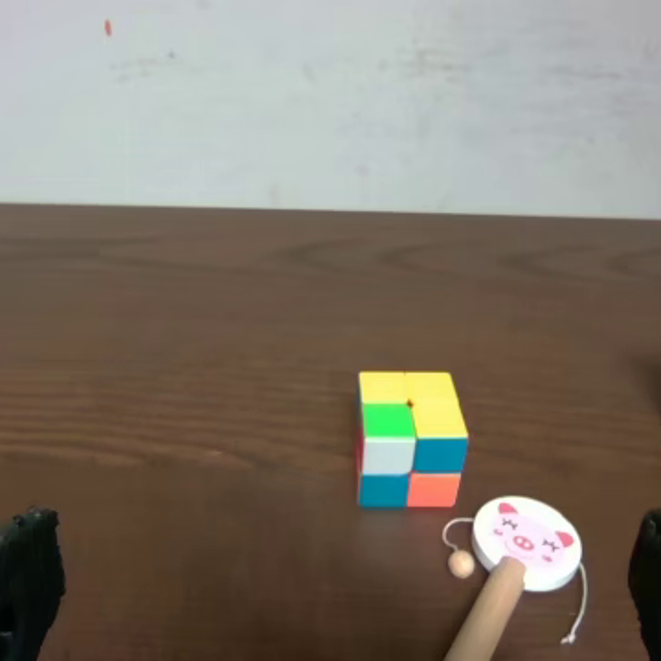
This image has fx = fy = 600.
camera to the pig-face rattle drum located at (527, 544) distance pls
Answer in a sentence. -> In camera coordinates, the pig-face rattle drum located at (527, 544) has a depth of 277 mm.
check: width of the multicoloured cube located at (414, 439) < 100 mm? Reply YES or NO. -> YES
